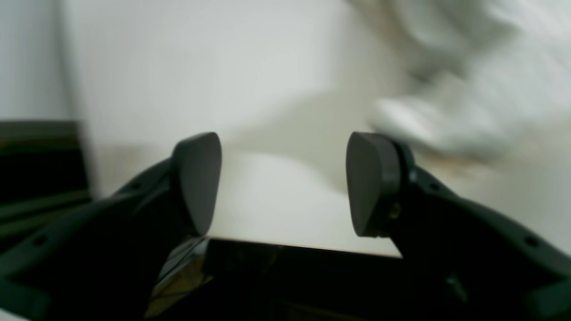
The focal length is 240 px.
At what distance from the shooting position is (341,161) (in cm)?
22.3

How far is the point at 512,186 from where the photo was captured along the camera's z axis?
0.192m

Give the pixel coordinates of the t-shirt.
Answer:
(468, 80)

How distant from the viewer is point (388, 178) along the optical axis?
2.97 inches

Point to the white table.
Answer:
(178, 67)

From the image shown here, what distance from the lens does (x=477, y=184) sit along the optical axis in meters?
0.198

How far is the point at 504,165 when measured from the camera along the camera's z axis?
0.191 m
